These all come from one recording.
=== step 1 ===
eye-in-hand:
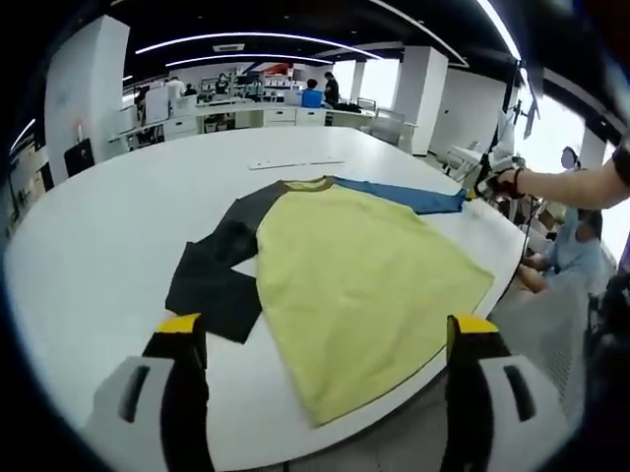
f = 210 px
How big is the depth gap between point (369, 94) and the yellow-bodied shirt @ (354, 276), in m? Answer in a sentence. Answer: With the yellow-bodied shirt @ (354, 276) set to zero depth, point (369, 94) sits at 4.79 m.
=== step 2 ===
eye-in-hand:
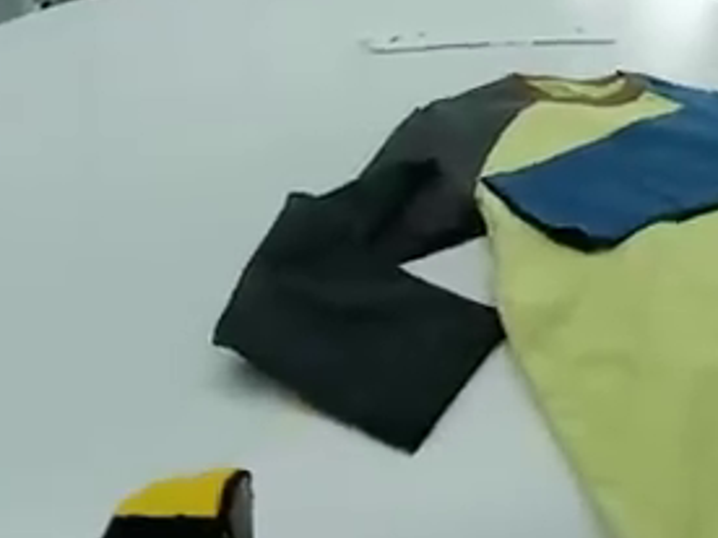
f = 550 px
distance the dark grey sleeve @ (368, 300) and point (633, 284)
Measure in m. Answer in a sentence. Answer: The actual distance between the dark grey sleeve @ (368, 300) and point (633, 284) is close to 0.14 m.
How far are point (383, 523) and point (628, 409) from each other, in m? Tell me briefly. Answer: The Euclidean distance from point (383, 523) to point (628, 409) measures 0.11 m.
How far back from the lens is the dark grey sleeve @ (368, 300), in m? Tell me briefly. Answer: The dark grey sleeve @ (368, 300) sits 0.27 m from the camera.
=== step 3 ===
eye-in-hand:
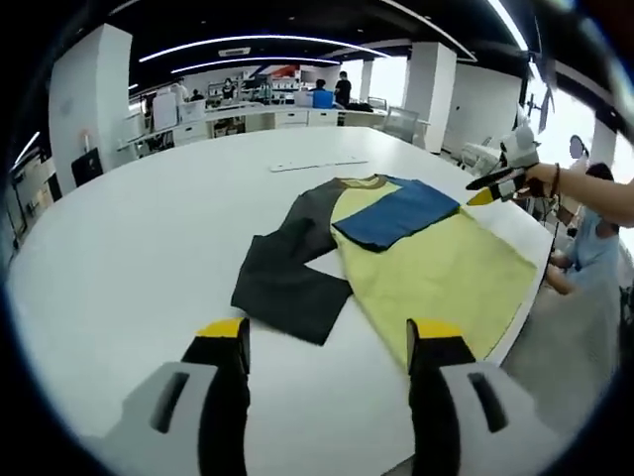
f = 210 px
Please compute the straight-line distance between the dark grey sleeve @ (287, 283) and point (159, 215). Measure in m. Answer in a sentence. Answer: The estimated distance from point (159, 215) to the dark grey sleeve @ (287, 283) is 0.33 m.
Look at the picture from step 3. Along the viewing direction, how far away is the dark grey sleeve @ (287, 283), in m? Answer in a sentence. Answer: The picture puts the dark grey sleeve @ (287, 283) at a depth of 0.24 m.
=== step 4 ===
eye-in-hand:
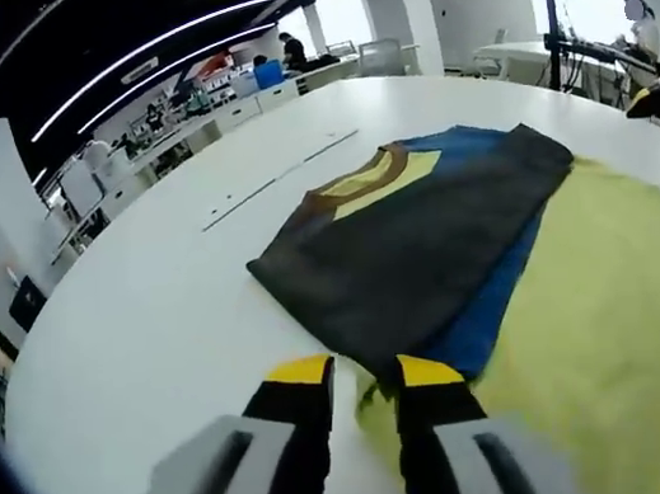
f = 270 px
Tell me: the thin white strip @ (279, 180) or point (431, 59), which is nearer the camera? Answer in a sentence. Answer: Measured from the camera, the closer of the thin white strip @ (279, 180) and point (431, 59) is the thin white strip @ (279, 180).
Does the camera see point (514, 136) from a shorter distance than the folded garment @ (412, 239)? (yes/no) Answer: no
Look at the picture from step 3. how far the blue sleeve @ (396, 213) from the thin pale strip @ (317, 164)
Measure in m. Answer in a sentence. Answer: The estimated distance from the thin pale strip @ (317, 164) to the blue sleeve @ (396, 213) is 0.29 m.
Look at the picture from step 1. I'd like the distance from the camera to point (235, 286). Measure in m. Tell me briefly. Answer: The distance from the camera to point (235, 286) is 0.23 m.
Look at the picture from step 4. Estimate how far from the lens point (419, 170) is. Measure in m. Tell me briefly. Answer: The distance between the lens and point (419, 170) is 0.27 m.
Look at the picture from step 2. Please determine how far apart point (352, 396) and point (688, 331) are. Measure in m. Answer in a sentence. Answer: A straight line from point (352, 396) to point (688, 331) would be 0.17 m long.
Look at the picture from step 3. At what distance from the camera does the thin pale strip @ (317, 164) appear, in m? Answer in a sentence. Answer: Looking through the camera, the thin pale strip @ (317, 164) is about 0.56 m away.
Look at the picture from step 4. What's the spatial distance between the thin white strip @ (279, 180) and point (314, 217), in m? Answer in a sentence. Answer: The distance of the thin white strip @ (279, 180) from point (314, 217) is about 0.14 m.
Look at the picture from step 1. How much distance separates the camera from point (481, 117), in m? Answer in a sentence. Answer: Judging by eye, point (481, 117) is 3.11 m from the camera.
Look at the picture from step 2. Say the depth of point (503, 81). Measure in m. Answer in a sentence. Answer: Relative to the camera, point (503, 81) sits at a depth of 0.46 m.
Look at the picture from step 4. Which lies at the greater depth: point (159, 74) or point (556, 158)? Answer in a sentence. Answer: Depth comparison of point (159, 74) and point (556, 158): the farther is point (159, 74).
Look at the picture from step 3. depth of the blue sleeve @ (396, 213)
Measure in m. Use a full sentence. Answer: The camera's distance to the blue sleeve @ (396, 213) comes out to 0.37 m.
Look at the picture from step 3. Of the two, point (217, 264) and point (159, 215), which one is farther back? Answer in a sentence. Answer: Of point (217, 264) and point (159, 215), the camera is farther from point (159, 215).
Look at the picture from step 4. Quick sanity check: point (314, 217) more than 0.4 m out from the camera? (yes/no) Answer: no
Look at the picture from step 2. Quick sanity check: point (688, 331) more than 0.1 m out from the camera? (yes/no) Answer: yes
